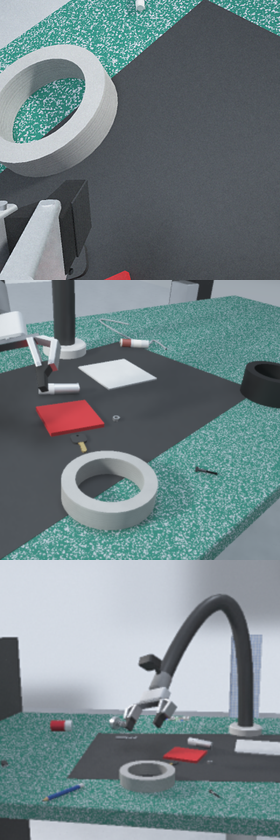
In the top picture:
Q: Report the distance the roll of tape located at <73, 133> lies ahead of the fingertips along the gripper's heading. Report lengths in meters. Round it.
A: Roughly 0.10 meters.
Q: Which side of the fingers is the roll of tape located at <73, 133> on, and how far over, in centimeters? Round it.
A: 7 centimeters to the left.
